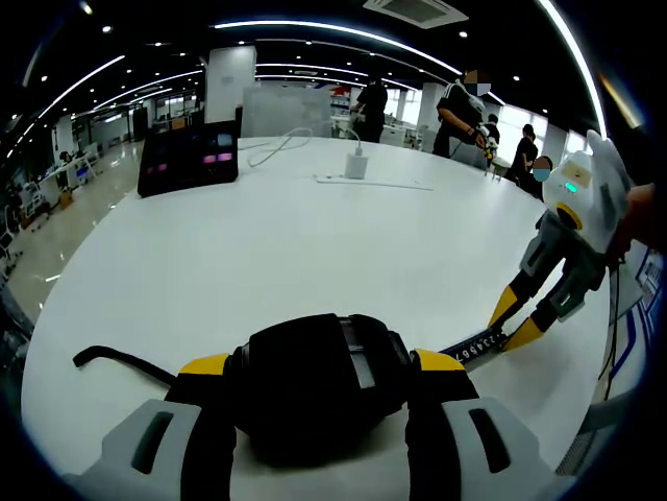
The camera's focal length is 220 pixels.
- depth from camera for the spot at (318,257)
- 24.9cm
- Compare the spot at (413,102) with the spot at (465,304): which one is closer to the camera?
- the spot at (465,304)
- nearer the camera? the spot at (174,195) or the spot at (438,287)
- the spot at (438,287)
- Range to the spot at (352,78)?
- 471.6cm
- Find the depth of the spot at (294,278).
- 21.8cm
